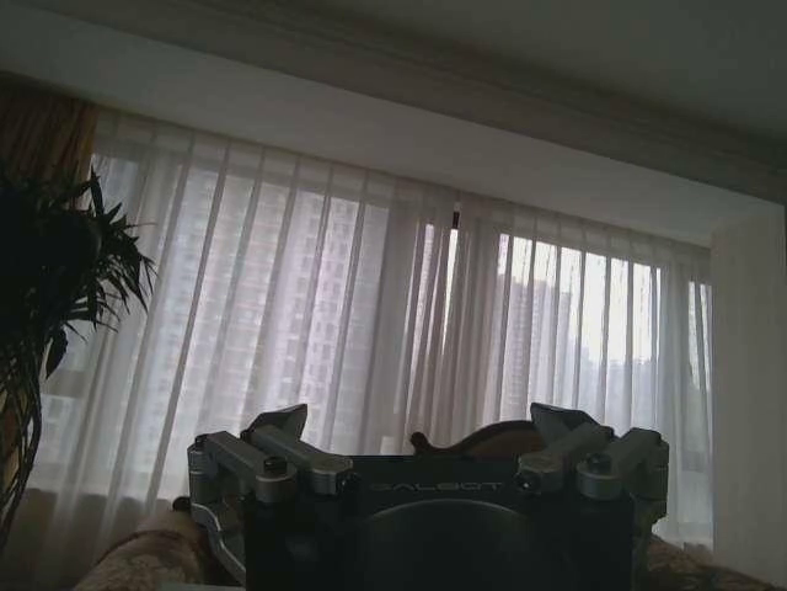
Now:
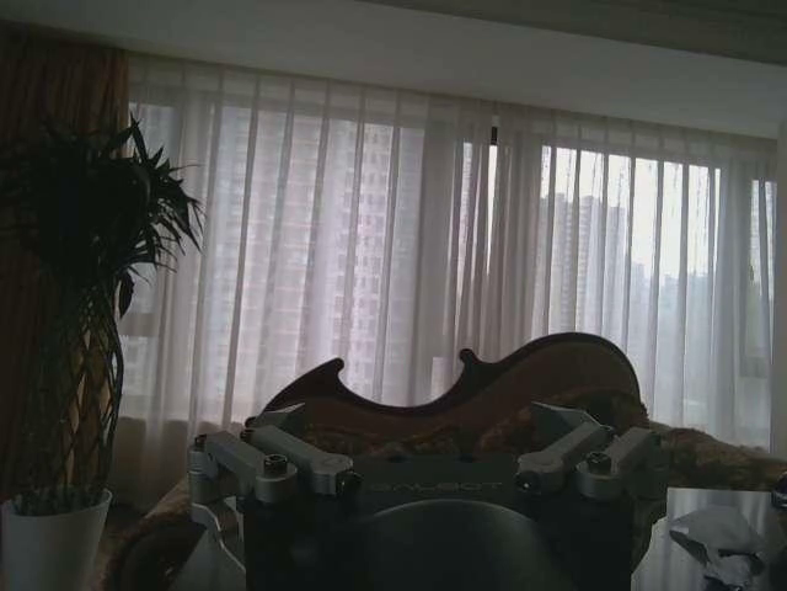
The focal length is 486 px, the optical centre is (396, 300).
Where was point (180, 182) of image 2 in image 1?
[134, 240]
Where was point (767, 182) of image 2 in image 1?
[702, 285]
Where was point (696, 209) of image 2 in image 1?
[640, 305]
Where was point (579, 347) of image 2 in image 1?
[530, 436]
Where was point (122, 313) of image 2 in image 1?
[49, 372]
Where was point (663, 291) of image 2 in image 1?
[610, 382]
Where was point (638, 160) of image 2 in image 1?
[588, 255]
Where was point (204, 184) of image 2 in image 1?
[161, 241]
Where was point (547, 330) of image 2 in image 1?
[499, 417]
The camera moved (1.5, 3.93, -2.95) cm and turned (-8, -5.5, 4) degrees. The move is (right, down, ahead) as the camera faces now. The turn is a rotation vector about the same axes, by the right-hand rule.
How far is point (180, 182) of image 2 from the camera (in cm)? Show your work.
In image 1: (134, 240)
Lens distortion: small
Without the rotation = (134, 240) rotated by (8, 5.5, -4) degrees = (180, 191)
Parallax in y = 191 - 182 = 9 px, too small to triangulate
Depth: about 194.3 cm
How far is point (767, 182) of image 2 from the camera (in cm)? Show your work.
In image 1: (702, 285)
Lens distortion: small
Without the rotation = (702, 285) rotated by (8, 5.5, -4) degrees = (774, 188)
Parallax in x = 774 - 767 = 7 px, too small to triangulate
Depth: about 300.2 cm
